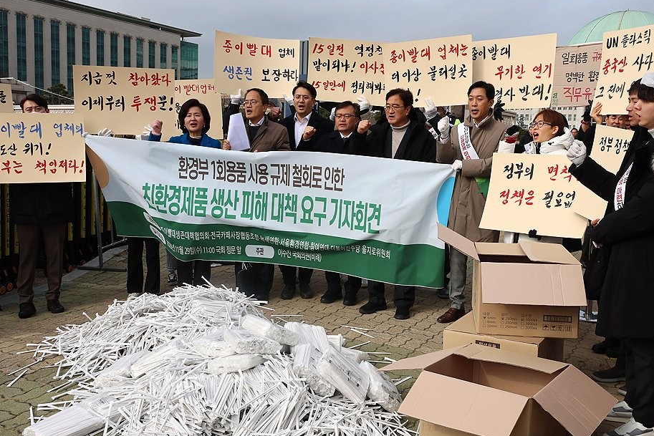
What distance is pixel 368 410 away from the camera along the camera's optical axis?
3.76 metres

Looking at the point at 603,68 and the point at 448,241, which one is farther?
the point at 603,68

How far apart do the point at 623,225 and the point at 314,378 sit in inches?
78.2

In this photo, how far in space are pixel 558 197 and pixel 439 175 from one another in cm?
108

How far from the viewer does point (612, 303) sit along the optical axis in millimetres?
3581

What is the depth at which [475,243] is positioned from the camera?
478 cm

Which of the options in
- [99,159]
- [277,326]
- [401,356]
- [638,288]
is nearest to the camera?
[638,288]

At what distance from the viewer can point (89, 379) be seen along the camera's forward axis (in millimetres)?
4464

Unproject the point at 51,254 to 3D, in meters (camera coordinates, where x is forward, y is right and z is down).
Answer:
(6.35, -2.77, 0.37)

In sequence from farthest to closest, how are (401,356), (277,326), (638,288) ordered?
(401,356) > (277,326) > (638,288)

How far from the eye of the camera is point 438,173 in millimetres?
5863

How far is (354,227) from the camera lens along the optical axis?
6.06 m

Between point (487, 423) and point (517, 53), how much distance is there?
4.39 meters

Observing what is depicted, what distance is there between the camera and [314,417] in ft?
11.9

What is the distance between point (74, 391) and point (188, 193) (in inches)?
99.9

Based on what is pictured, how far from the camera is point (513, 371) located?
3783mm

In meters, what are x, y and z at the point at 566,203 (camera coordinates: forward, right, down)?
(5.39, 2.08, -0.12)

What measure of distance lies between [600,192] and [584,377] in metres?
1.36

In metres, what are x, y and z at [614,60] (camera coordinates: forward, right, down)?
(5.73, 2.65, -1.45)

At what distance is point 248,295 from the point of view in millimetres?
6646

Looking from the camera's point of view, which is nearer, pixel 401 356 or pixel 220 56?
pixel 401 356

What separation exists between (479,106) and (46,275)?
4.66m
